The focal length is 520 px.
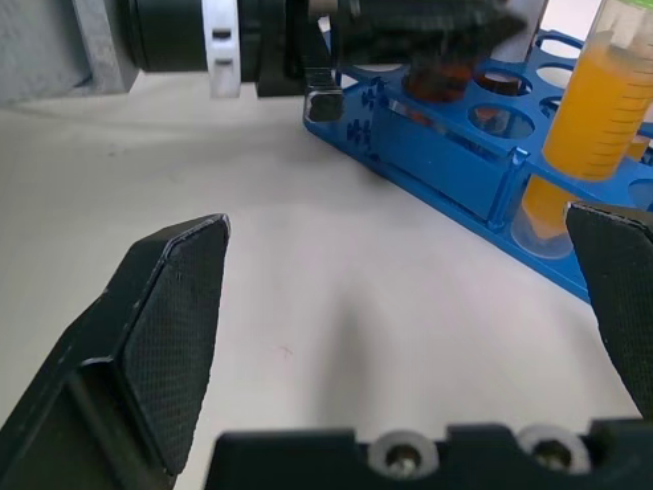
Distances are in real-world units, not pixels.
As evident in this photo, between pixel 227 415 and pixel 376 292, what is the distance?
72 millimetres

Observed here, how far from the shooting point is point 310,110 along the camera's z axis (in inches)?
6.18

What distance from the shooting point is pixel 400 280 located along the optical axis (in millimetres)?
207

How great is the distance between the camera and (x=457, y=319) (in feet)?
0.641

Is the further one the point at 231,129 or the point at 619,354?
the point at 231,129

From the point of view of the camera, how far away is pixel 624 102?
0.163 metres

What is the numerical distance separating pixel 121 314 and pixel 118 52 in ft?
0.387

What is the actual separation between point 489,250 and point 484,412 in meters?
0.079

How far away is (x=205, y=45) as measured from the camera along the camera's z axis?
166 millimetres

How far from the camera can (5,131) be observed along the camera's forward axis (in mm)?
259

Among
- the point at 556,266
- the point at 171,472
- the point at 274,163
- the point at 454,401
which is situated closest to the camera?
the point at 171,472

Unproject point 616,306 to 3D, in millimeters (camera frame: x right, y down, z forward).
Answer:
(49, 10, 85)

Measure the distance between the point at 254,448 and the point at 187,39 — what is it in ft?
0.488

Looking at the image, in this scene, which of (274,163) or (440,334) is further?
(274,163)

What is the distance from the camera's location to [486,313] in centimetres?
19.9

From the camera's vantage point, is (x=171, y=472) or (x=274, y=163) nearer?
(x=171, y=472)

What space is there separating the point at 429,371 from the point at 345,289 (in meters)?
0.045

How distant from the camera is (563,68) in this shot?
0.270 meters

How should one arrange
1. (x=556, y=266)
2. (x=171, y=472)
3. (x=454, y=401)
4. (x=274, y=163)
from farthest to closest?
(x=274, y=163), (x=556, y=266), (x=454, y=401), (x=171, y=472)

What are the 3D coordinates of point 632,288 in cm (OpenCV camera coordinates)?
(4.8, 0.7, 8.0)

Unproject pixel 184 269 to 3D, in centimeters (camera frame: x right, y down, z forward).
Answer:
(-2.2, 0.4, 8.3)

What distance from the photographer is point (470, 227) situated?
0.224 metres

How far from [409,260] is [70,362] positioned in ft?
0.547
